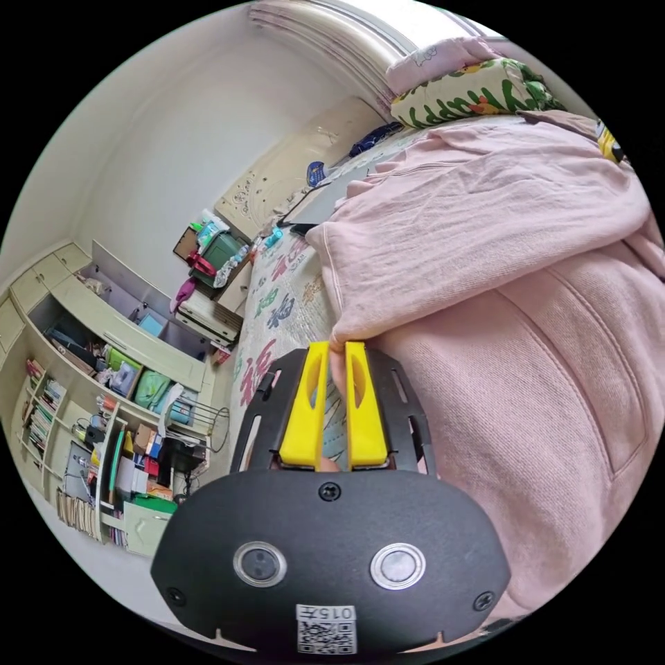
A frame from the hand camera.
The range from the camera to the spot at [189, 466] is 5.6 feet.
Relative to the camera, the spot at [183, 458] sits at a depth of 5.4 feet.
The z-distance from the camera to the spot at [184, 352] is 9.2 feet.
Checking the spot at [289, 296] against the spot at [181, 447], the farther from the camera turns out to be the spot at [181, 447].
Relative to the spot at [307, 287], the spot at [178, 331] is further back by 7.9 feet.
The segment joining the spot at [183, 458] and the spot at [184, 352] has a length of 6.1 feet.
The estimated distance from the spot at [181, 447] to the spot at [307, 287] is 8.2 feet.
